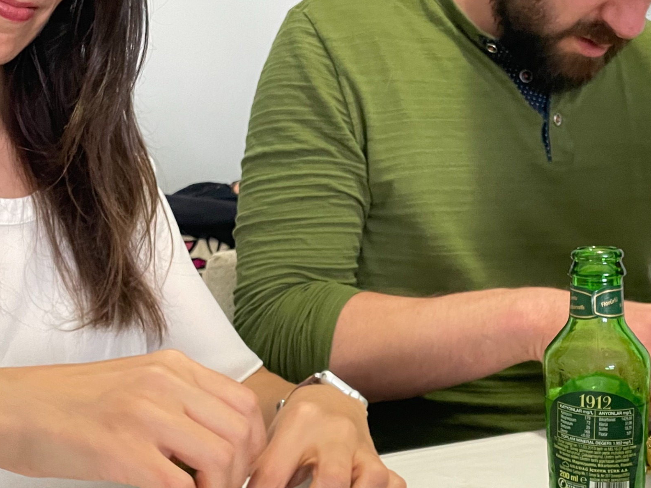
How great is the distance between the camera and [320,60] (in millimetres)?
1479

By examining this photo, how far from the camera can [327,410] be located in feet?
2.97

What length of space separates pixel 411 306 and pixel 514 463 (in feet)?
0.97

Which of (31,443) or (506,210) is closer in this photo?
(31,443)

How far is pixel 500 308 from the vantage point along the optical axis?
45.8 inches

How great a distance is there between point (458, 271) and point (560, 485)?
0.78m

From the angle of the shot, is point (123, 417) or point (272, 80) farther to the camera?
point (272, 80)

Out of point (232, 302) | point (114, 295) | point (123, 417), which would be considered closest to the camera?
point (123, 417)

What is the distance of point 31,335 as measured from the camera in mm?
1214

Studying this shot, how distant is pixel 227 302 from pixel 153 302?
1.13m

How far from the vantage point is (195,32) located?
291 centimetres

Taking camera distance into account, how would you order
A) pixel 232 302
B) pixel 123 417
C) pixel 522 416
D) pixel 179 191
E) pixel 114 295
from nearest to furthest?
pixel 123 417, pixel 114 295, pixel 522 416, pixel 232 302, pixel 179 191

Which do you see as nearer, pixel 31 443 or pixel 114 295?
pixel 31 443

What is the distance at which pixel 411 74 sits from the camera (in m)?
1.51

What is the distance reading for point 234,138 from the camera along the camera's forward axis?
9.79 feet

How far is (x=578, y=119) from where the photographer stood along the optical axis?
1570mm

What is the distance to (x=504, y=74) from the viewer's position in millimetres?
1540

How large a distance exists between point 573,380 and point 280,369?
0.67m

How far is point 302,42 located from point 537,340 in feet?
2.01

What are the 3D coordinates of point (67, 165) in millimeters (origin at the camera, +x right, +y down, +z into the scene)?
(-320, -97, 1256)

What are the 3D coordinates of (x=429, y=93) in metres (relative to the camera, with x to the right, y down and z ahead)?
(0.16, -0.23, 1.50)

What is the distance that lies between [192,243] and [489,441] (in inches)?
56.3

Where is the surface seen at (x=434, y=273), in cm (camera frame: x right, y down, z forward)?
(16, 4, 149)
